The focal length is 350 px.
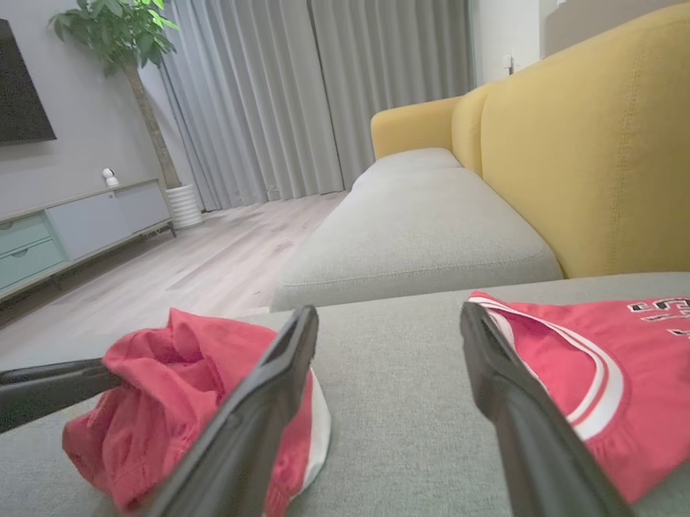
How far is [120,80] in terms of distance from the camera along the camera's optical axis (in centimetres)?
326.3

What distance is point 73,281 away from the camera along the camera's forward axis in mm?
2441

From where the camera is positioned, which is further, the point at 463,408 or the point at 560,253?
the point at 560,253

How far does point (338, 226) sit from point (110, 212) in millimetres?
2257

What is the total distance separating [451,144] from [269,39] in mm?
2092

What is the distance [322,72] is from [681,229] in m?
3.593

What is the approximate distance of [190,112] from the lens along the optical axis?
382.0 centimetres

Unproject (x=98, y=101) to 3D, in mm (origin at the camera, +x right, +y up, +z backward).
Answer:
(-1923, 1227, -3031)

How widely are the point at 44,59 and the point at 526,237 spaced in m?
3.368

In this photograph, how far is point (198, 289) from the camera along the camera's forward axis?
1798mm

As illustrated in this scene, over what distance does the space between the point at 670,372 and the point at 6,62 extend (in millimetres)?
3287

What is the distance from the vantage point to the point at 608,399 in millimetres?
195

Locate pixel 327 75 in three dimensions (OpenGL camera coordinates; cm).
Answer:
(-15.8, 173.8, -352.8)

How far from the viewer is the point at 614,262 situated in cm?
50.2

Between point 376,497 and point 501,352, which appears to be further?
point 376,497

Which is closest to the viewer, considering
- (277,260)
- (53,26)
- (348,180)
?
(277,260)

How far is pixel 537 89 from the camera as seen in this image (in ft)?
2.450

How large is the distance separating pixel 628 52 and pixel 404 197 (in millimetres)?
653

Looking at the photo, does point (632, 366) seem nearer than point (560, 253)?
Yes

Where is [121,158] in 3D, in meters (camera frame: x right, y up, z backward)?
(-1.845, 0.826, -3.188)

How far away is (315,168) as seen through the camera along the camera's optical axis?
3.842 m

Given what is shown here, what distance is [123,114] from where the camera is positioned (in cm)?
325.1

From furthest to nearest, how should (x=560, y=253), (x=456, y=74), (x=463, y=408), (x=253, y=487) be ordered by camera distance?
(x=456, y=74) → (x=560, y=253) → (x=463, y=408) → (x=253, y=487)
